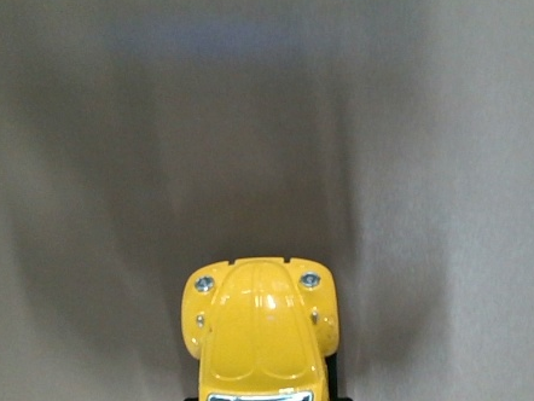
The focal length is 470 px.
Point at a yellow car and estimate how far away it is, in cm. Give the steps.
Position in the image: (261, 332)
Opposite edges: (199, 397), (329, 397)
Size in pixels = 329 − 199 = 130 px
Real size ≈ 3.5 cm
Distance = focal length × real size ÷ size in pixels = 470 × 3.5 ÷ 130 = 12.7 cm
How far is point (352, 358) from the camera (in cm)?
15.8
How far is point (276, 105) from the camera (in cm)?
14.0
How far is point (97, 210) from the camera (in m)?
0.150
